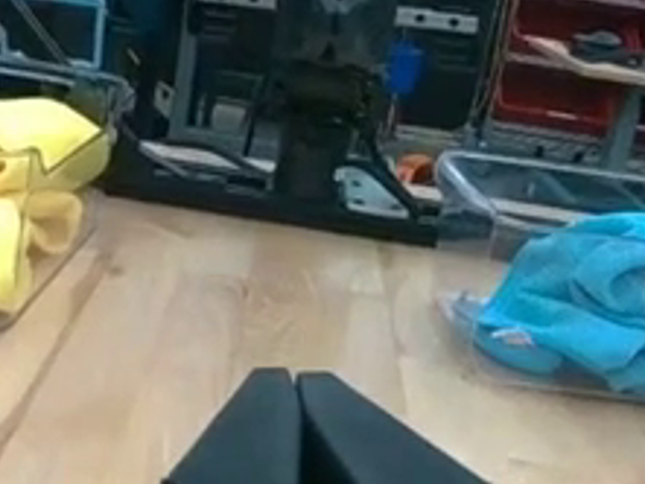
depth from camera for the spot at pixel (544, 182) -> 65.8 cm.
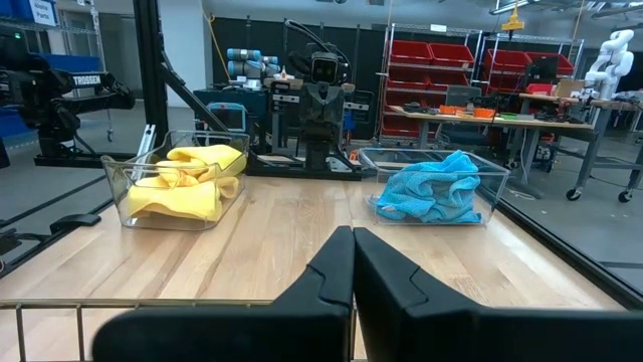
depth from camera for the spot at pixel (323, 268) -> 7.4 cm.
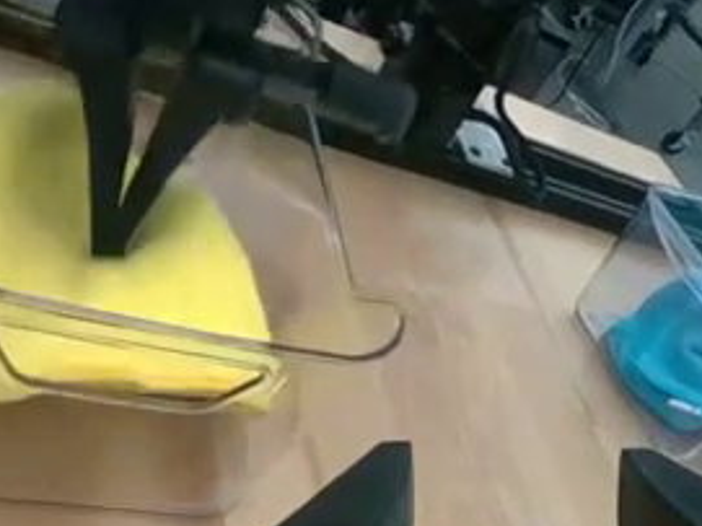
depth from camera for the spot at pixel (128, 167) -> 32.0 cm.
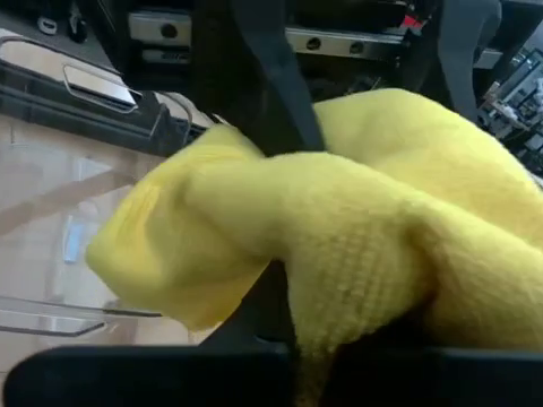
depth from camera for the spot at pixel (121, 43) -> 14.2 cm.
